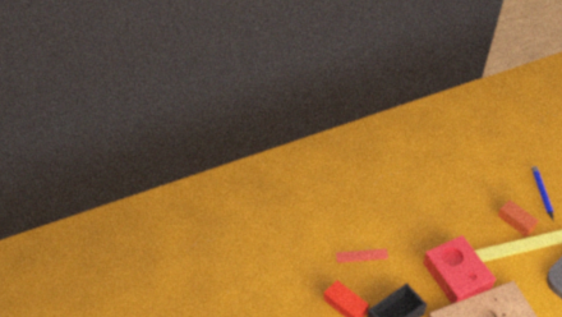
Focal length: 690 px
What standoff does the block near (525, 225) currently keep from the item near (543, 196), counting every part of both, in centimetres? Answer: 3.3 cm
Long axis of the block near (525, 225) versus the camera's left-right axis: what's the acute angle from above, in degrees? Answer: 48 degrees
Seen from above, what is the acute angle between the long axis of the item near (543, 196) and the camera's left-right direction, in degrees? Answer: 86 degrees
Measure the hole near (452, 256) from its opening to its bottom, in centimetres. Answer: 1.1 cm
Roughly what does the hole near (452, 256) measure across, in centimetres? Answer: 3.5 cm
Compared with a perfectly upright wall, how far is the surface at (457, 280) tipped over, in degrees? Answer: 89 degrees
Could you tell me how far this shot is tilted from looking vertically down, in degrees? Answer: 40 degrees
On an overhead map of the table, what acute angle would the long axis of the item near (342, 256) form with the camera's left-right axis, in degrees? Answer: 4 degrees
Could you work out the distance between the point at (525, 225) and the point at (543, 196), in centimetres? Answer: 8.6 cm
